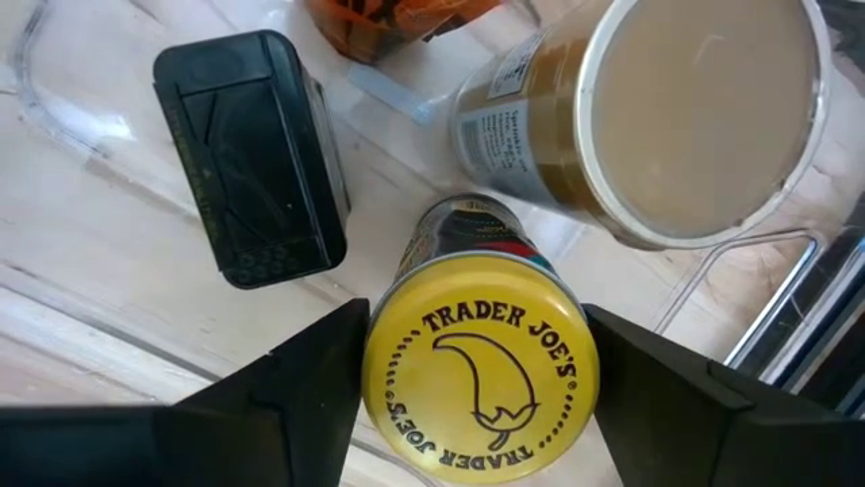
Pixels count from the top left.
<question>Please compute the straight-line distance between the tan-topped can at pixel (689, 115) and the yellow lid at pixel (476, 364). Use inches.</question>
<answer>~2.5 in.</answer>
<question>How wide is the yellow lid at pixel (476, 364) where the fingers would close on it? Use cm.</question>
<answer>~4.7 cm.</answer>
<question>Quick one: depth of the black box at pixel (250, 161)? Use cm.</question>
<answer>~10.1 cm.</answer>
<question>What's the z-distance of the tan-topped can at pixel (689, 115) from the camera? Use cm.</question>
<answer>~8.6 cm.</answer>
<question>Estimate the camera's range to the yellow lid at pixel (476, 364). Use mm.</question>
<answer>~84 mm.</answer>
